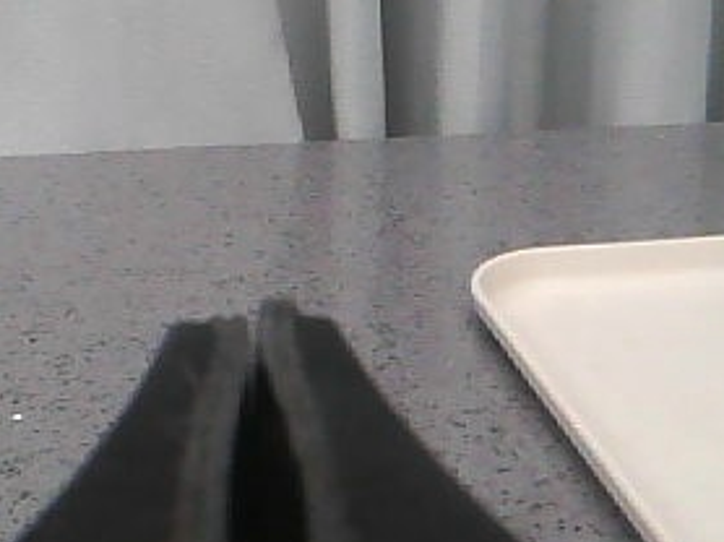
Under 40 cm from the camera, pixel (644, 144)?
no
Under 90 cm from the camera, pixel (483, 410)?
yes
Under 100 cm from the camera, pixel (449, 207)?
yes
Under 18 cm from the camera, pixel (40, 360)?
no
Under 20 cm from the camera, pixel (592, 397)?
no
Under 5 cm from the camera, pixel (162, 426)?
no
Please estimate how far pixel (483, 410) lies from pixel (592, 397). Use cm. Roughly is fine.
approximately 3 cm
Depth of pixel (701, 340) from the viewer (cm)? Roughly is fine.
approximately 42 cm
